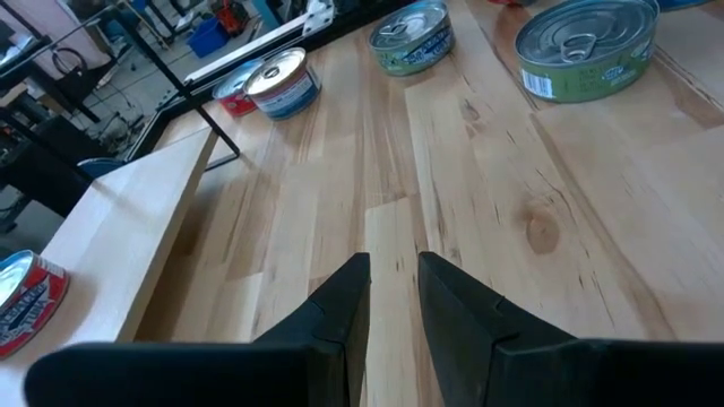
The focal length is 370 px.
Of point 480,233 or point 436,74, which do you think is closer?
point 480,233

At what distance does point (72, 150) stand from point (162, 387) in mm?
3811

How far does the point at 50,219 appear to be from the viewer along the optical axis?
2939 mm

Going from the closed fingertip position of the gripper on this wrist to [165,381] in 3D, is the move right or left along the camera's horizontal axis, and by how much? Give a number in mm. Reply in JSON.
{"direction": "left", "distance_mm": 30}

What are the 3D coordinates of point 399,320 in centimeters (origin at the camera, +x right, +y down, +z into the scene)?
(2.0, 6.5, 21.0)

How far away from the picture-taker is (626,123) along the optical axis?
22.5cm

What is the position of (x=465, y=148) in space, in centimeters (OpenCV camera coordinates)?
(7.6, -4.4, 27.4)

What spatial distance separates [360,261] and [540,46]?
24.4cm

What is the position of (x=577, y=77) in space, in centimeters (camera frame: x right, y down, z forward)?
(14.0, -8.5, 23.9)

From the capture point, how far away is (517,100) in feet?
0.92

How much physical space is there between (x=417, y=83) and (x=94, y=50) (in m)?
4.95

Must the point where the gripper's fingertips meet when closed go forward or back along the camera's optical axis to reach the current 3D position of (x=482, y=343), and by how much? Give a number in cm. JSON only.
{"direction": "back", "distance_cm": 4.7}

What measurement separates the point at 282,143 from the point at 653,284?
34.2cm

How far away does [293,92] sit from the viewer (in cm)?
41.6

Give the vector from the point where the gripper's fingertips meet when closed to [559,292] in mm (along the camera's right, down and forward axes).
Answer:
(87, 23, 72)

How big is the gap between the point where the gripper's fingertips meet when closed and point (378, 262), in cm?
13.4

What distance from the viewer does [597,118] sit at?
23.7cm

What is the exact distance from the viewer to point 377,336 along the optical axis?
0.21m

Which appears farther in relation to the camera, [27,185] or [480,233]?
[27,185]

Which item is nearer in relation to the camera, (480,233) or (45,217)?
(480,233)

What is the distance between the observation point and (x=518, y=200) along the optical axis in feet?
0.74

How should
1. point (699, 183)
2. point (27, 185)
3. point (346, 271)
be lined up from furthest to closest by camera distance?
point (27, 185), point (699, 183), point (346, 271)

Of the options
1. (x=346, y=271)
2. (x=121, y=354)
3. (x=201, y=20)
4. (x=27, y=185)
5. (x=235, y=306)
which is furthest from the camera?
(x=201, y=20)

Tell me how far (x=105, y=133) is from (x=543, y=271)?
175.65 inches

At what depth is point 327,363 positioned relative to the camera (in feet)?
0.14

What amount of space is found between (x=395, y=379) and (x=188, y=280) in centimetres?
21.6

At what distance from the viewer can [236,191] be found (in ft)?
1.24
